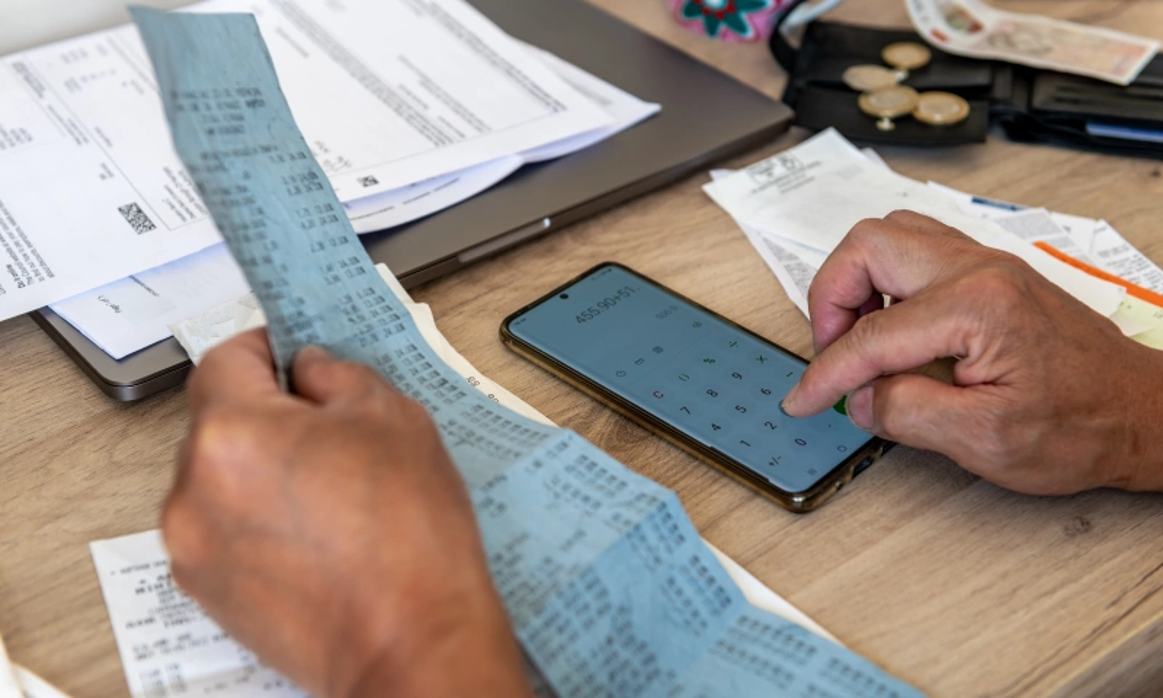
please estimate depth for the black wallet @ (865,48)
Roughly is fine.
89 cm.
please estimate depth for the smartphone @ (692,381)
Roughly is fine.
66 cm.
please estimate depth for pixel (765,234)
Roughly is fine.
77 cm.
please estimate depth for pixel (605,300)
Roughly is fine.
70 cm.
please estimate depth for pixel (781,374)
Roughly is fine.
66 cm.
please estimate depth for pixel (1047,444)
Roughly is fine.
61 cm.
